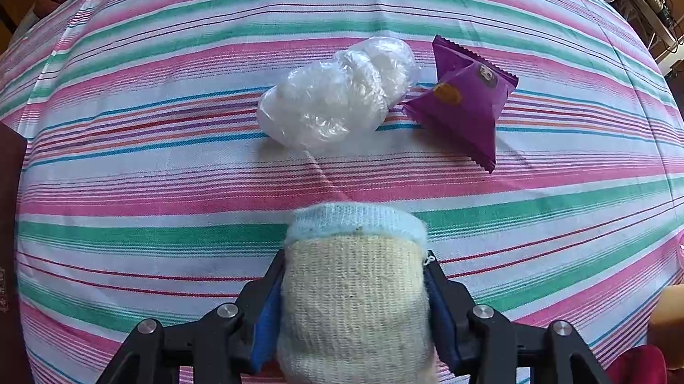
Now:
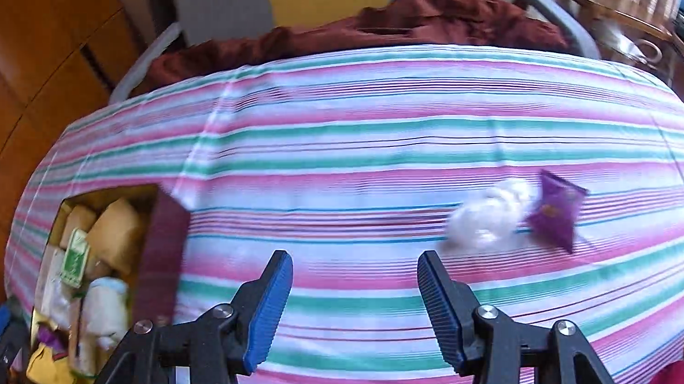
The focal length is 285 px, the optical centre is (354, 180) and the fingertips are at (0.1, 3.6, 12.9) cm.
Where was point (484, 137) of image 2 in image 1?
[358, 5]
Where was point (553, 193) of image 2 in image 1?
[456, 70]
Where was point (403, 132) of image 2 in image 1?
[245, 4]
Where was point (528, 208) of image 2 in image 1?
[404, 85]
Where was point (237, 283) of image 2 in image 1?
[44, 216]
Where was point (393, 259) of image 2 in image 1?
[187, 167]
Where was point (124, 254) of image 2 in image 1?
out of view
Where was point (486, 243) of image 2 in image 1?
[327, 139]
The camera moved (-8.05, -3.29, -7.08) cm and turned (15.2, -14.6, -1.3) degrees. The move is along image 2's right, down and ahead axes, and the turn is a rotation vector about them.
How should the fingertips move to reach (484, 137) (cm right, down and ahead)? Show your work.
Match in image 1: (358, 5)
Lens distortion: too large to triangulate
Estimated depth ≈ 27.2 cm
Right of the camera ≈ 13.5 cm
Down from the camera ≈ -4.5 cm
From the fingertips = (right, down, depth) - fingertips = (13.5, -4.5, 27.2) - (0.1, 3.6, 12.9) = (13.4, -8.1, 14.3) cm
Between the fingers? no
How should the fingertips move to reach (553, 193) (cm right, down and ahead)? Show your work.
Match in image 1: (456, 70)
Lens distortion: too large to triangulate
Estimated depth ≈ 19.9 cm
Right of the camera ≈ 17.0 cm
Down from the camera ≈ 1.1 cm
From the fingertips = (right, down, depth) - fingertips = (17.0, 1.1, 19.9) - (0.1, 3.6, 12.9) = (16.9, -2.5, 7.0) cm
Between the fingers? no
